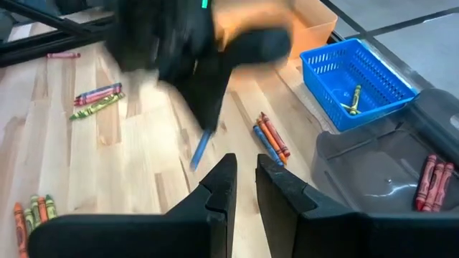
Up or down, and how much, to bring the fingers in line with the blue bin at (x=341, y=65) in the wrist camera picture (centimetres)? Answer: Up 1.0 cm.
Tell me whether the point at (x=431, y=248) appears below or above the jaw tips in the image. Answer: Below.
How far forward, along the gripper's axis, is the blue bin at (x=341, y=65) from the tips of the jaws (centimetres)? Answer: 35.5 cm.
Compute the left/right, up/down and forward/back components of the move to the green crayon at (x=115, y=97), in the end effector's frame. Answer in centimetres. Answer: Left 23.0 cm, then down 4.9 cm, then forward 34.8 cm.
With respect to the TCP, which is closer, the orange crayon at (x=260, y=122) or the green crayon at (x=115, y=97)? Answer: The orange crayon.
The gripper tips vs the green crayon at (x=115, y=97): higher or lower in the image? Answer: Lower.
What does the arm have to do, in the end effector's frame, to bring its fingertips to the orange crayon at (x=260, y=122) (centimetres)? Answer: Right 4.2 cm, then down 7.3 cm, then forward 26.7 cm.
